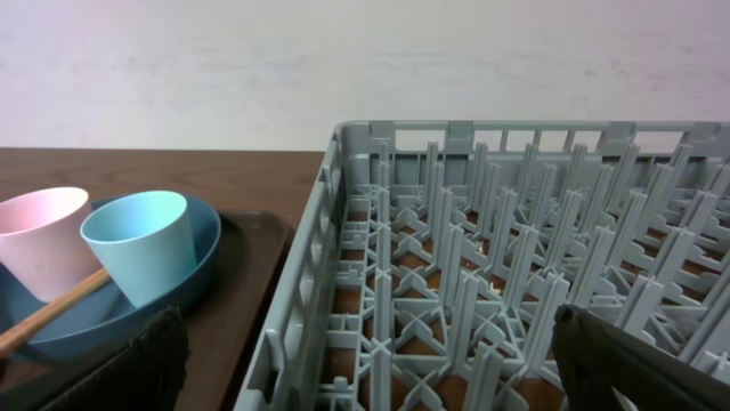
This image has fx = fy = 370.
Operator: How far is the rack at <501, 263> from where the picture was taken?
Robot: Approximately 358 mm
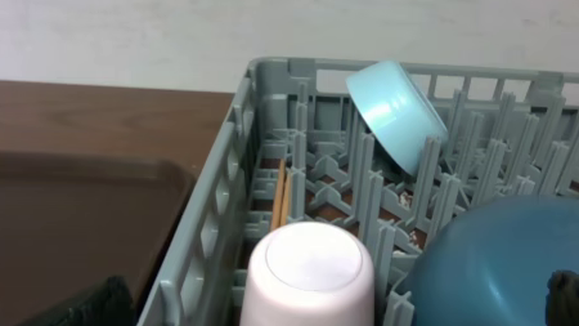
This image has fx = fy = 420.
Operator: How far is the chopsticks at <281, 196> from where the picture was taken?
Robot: Approximately 374 mm
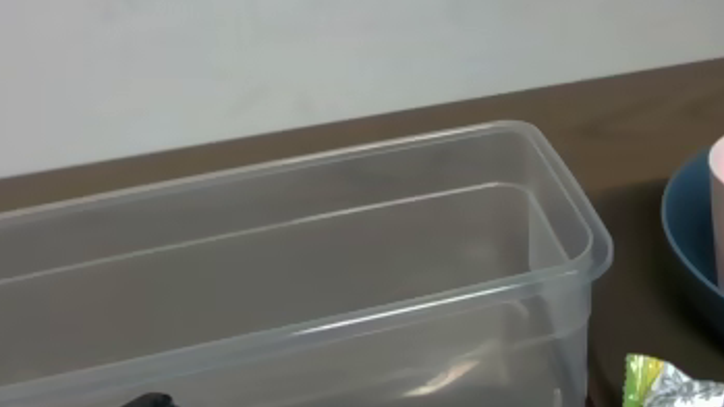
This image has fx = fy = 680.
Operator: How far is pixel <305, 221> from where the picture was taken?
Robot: Approximately 355 mm
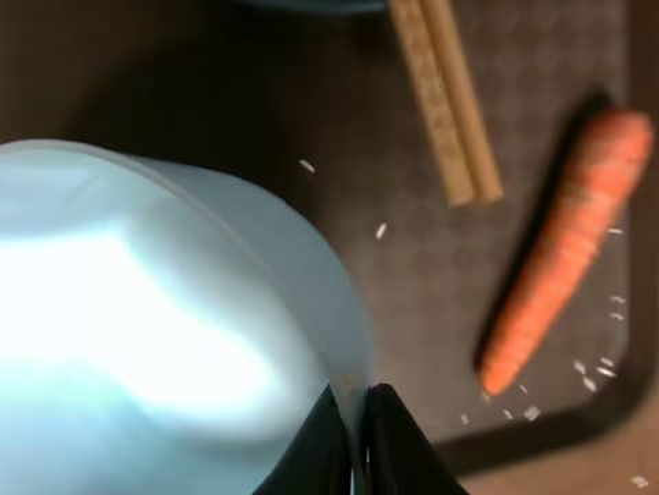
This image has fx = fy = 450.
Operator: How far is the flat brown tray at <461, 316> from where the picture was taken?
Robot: Approximately 194 mm
